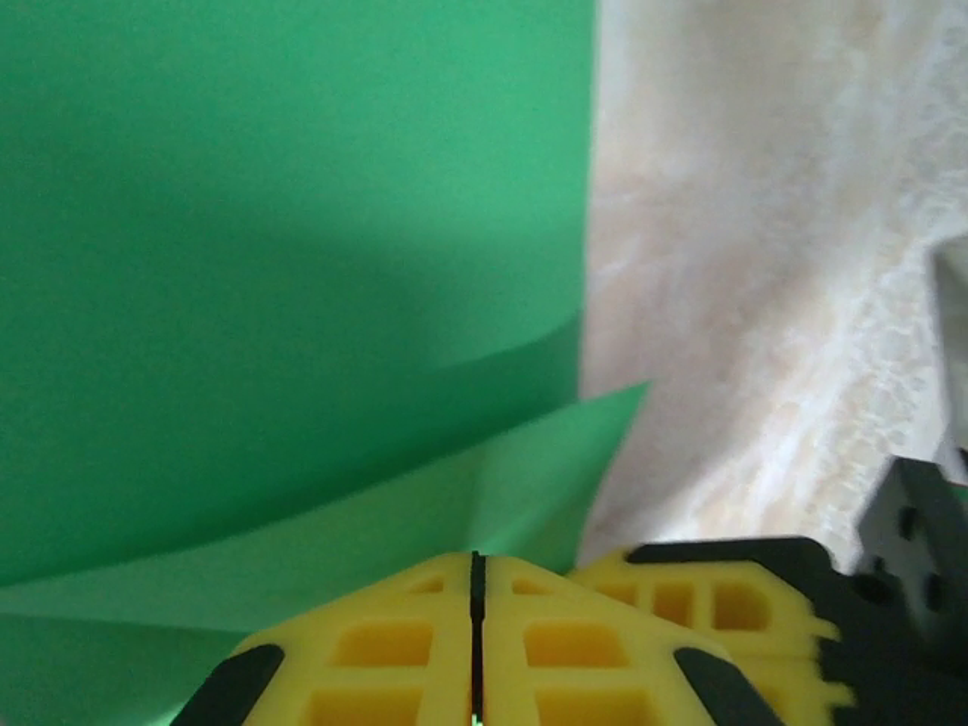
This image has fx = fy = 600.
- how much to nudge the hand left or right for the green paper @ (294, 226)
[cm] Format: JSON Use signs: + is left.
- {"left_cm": 2.2}
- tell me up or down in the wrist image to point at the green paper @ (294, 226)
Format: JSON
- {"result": "up"}
